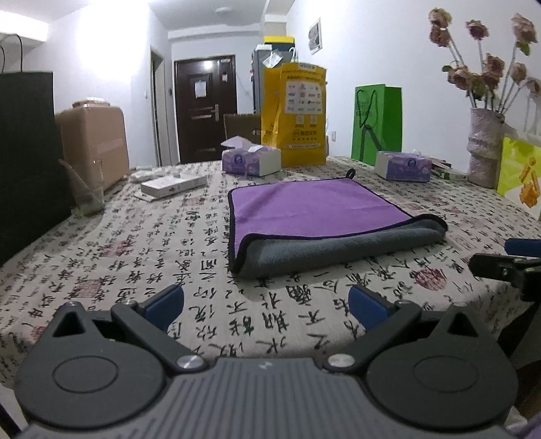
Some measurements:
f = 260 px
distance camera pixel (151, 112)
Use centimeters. About 320.1 centimeters
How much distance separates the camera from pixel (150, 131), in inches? About 125.1 inches
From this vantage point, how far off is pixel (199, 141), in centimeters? About 464.7 centimeters
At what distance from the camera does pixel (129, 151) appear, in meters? About 2.588 meters
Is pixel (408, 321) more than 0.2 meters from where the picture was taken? Nope
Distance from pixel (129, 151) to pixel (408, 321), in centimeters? About 312.7 centimeters
